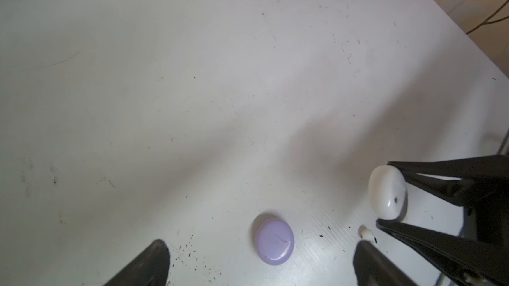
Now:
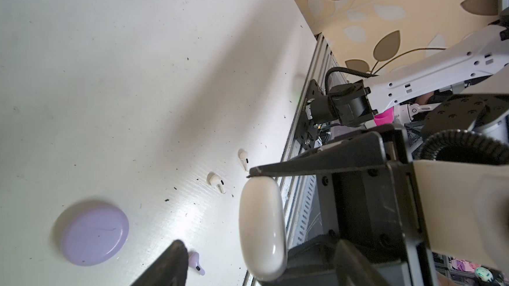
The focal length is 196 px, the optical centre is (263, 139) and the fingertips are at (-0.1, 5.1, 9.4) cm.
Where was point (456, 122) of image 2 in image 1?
out of view
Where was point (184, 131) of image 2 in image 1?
[342, 177]
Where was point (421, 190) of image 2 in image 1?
out of view
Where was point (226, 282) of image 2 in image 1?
out of view
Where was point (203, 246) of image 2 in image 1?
out of view
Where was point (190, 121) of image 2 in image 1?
[348, 169]
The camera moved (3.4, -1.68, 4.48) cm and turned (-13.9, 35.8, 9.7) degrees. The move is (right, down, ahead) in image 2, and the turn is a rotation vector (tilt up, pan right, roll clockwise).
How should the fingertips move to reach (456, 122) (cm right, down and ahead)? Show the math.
In image 1: out of view, so can't triangulate
Depth ≈ 19.7 cm
Right of the camera = (x - centre x) × depth / focal length = (456 - 263) × 19.7 / 196 = 19.4 cm
Down from the camera = (y - centre y) × depth / focal length = (122 - 139) × 19.7 / 196 = -1.7 cm
Offset = (right, down, depth) - fingertips = (19.4, -1.7, 19.7) - (-0.1, 5.1, 9.4) = (19.5, -6.8, 10.3) cm
Is that point where the fingertips would close? no
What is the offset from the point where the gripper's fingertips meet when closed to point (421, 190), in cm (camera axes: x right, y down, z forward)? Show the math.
In image 1: out of view, so can't triangulate
Depth ≈ 11.6 cm
Right of the camera ≈ 9.4 cm
Down from the camera ≈ 2.8 cm
Offset = (right, down, depth) - fingertips = (9.4, 2.8, 11.6) - (-0.1, 5.1, 9.4) = (9.5, -2.3, 2.2) cm
Is that point where the fingertips would close? no
